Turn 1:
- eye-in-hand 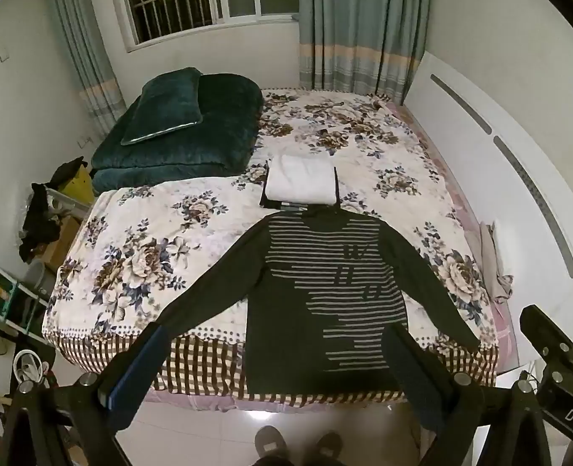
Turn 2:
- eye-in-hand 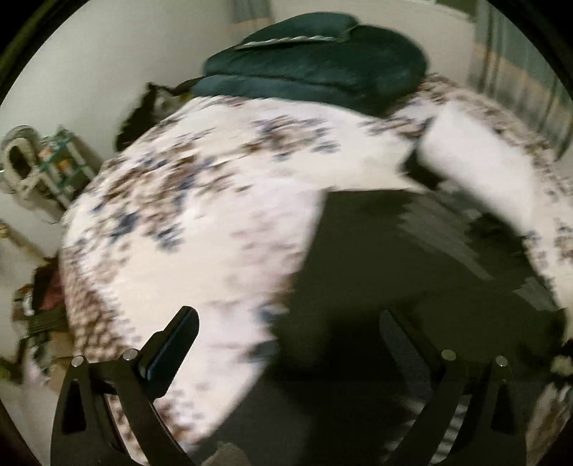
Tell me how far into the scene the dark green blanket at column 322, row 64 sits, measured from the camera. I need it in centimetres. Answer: 45.1
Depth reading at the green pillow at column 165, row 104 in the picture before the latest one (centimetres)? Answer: 102.8
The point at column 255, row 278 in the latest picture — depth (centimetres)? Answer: 26.8
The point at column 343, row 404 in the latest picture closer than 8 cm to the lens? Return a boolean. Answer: False
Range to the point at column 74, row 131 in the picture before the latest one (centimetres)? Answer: 147.9
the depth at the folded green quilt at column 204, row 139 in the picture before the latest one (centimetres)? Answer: 100.1
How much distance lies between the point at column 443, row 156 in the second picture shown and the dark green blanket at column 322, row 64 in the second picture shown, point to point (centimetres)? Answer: 42.4
